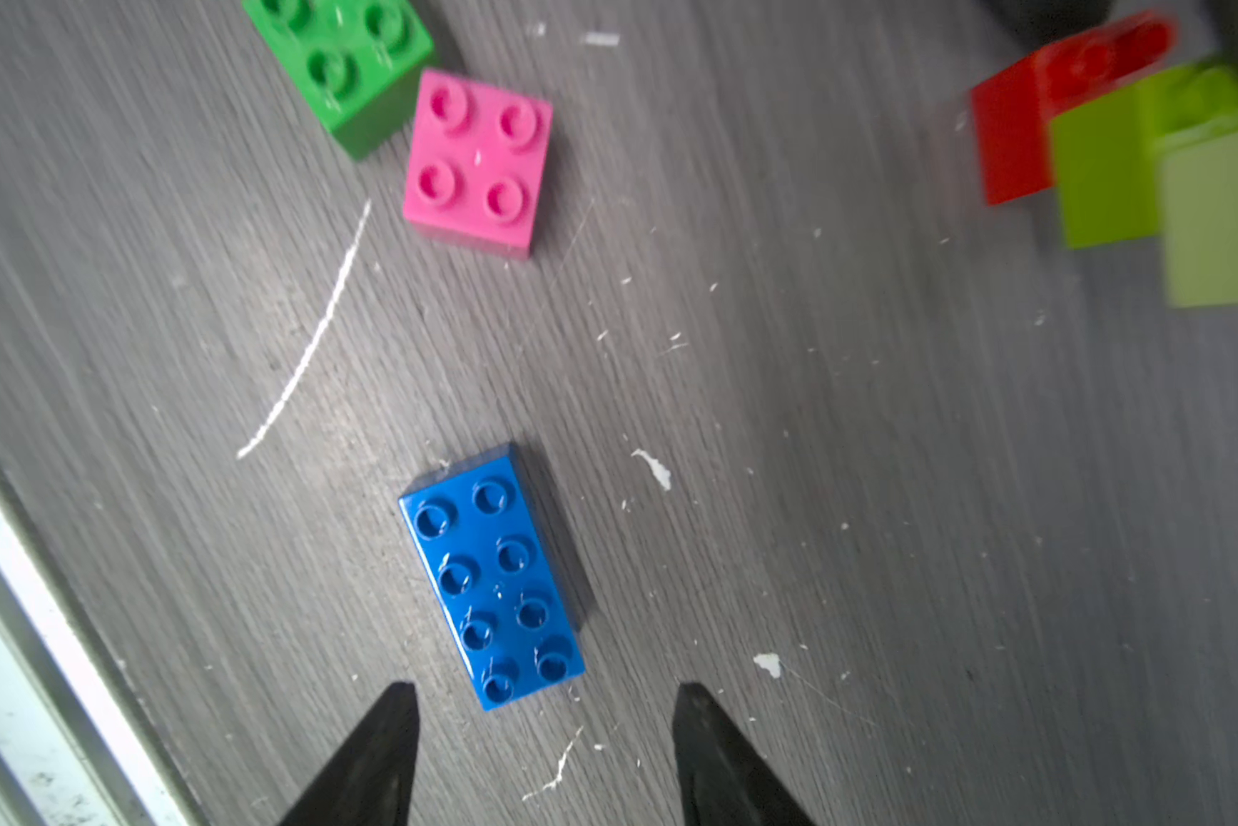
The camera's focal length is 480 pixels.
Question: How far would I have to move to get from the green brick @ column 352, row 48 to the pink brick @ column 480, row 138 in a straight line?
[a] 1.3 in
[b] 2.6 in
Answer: [a]

